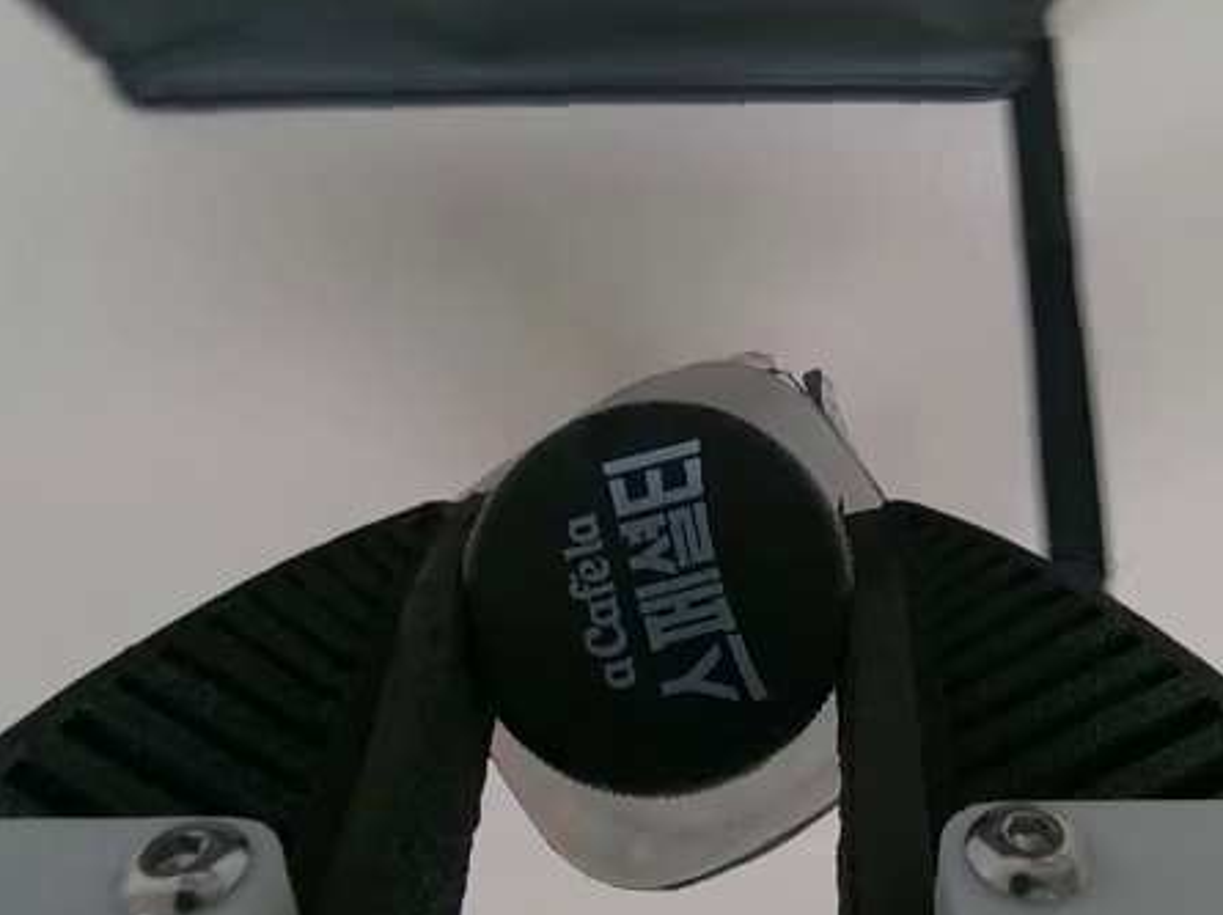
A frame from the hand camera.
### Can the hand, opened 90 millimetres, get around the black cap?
Yes

